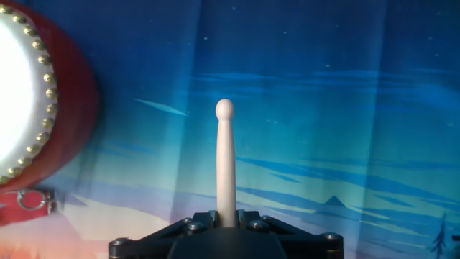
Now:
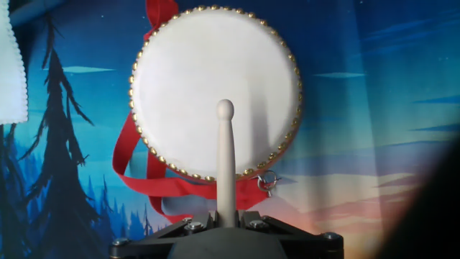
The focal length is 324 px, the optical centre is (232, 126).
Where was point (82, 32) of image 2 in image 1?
out of view
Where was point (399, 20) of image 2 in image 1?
[239, 68]
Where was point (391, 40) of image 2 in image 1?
[225, 87]
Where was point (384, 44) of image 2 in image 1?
[216, 88]
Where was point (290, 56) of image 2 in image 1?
[44, 76]
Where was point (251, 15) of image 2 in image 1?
[15, 18]
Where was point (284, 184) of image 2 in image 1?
[72, 204]
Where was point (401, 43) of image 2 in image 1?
[234, 93]
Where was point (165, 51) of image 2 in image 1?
out of view
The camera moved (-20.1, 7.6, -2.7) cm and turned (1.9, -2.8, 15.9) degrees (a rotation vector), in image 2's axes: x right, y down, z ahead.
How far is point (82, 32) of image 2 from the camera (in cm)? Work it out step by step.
Same point in image 1: out of view, so can't triangulate
Estimated depth ≈ 42.9 cm
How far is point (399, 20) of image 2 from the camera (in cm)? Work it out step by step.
Same point in image 1: (239, 68)
Lens distortion: small
Without the rotation = (239, 68) rotated by (-1.9, 2.8, -15.9) degrees = (240, 77)
Shift in x = 240 - 399 = -159 px
Pixels from centre = 240 - 232 = 8 px
Depth = (focal length * move right - pixels from centre * move ahead) / shift = (324 * (-20.1) - 8 * (-2.7)) / (-159) = (-6512.4 - (-21.6)) / (-159) = -6490.8 / (-159) = 40.8 cm
